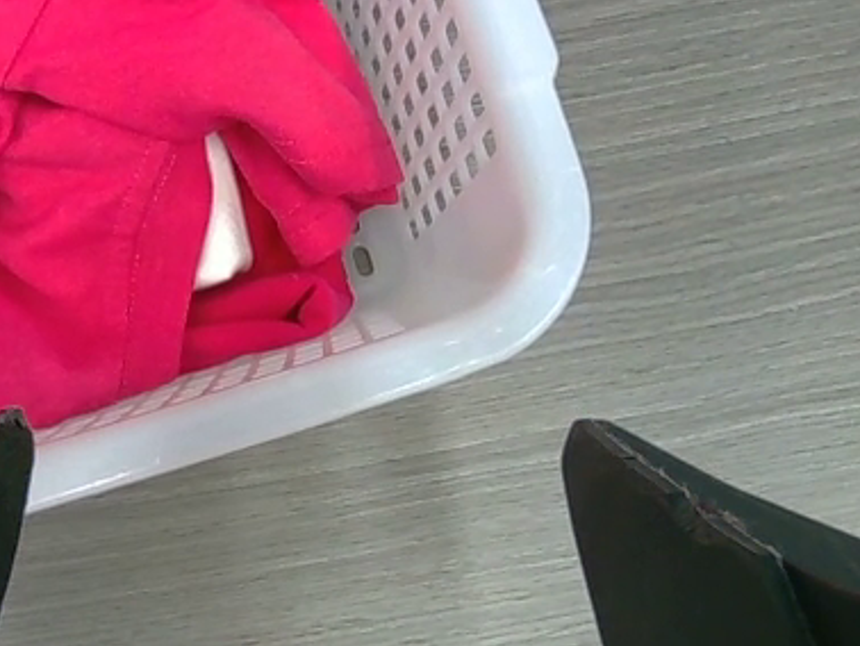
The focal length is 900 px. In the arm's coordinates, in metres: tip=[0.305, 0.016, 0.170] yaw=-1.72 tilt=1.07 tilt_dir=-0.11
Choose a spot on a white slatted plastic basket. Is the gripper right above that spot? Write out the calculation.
White slatted plastic basket: pixel (472, 10)
Where the gripper would land: (349, 462)
Error right in the image ≈ 0.035 m
Error up in the image ≈ 0.101 m
Image right, in the arm's axes = (cos(yaw), sin(yaw)) = (cos(-1.72), sin(-1.72)) = (-0.149, -0.989)
Image up, in the arm's axes = (-sin(yaw), cos(yaw)) = (0.989, -0.149)
Move = error right × image right + error up × image up = 0.035 × (-0.149, -0.989) + 0.101 × (0.989, -0.149) = (0.095, -0.050) m
Goal = tip + move = (0.305, 0.016) + (0.095, -0.050) = (0.400, -0.034) m
Distance to move = √(0.095² + (-0.050)²) = 0.107 m
Lined up (within 0.02 m)? 0.107 ≥ 0.02, so no
